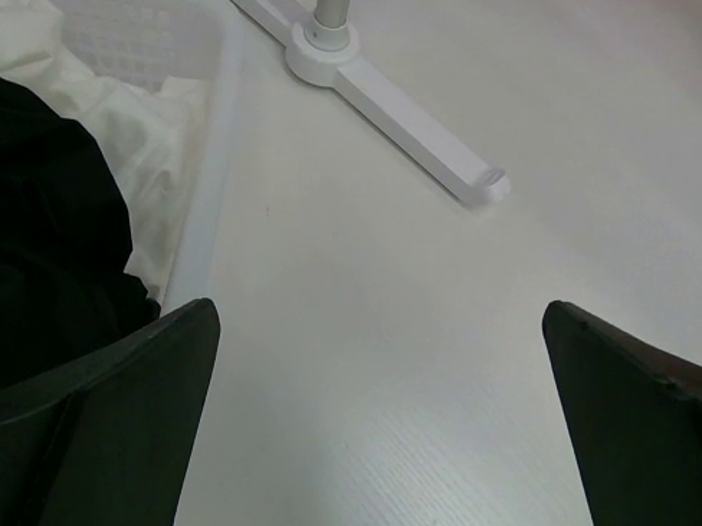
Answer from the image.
**To get rid of the part of the black garment at [33, 291] with a single half-width crop, which side should I cut away, right or left?
a) left b) right**
a) left

**Going by the picture, should the translucent basket at [138, 30] be shifted right or left to make it more off-centre?
a) right b) left**
b) left

**If the black garment at [33, 291] gets towed away from the middle of the image, which side goes last, left or right?
a) left b) right**
b) right

**Someone directly behind the camera, looking where it looks, wants to face the translucent basket at [138, 30]. Should they turn right or left?
a) left b) right**
a) left

